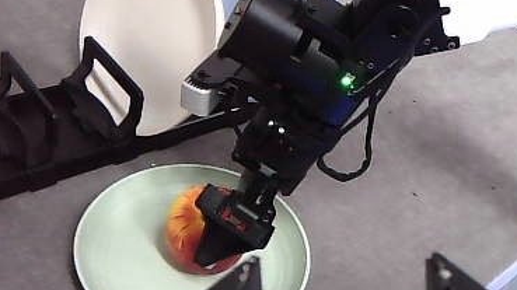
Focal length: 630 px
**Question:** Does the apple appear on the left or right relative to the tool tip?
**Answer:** left

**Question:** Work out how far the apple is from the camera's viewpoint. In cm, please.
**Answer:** 52.5 centimeters

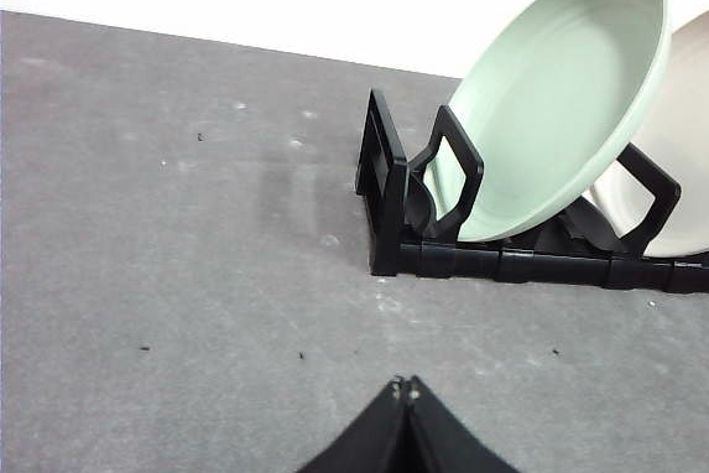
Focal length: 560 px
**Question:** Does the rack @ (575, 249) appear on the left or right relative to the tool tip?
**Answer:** right

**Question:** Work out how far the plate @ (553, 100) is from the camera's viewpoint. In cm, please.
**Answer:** 37.9 centimeters

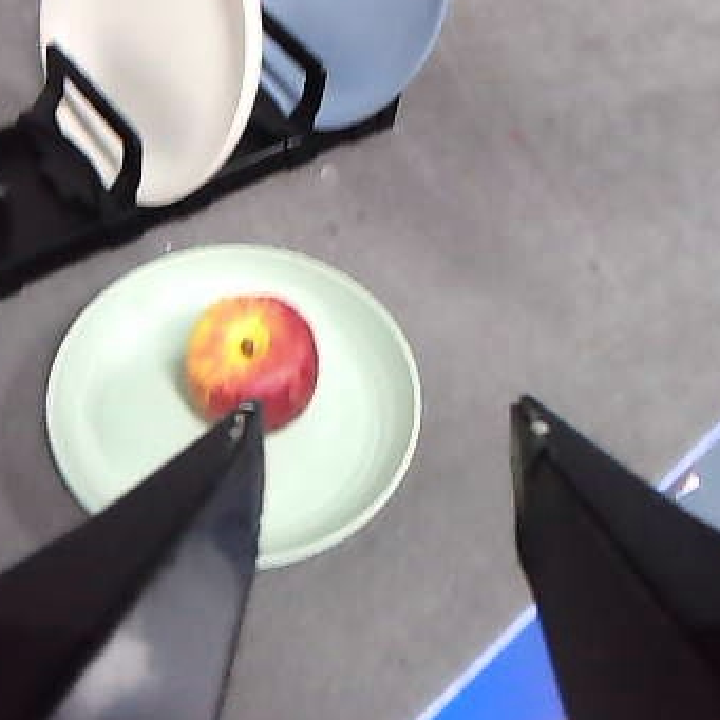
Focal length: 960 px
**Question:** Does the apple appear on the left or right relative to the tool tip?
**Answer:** left

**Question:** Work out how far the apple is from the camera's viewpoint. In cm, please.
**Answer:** 49.6 centimeters

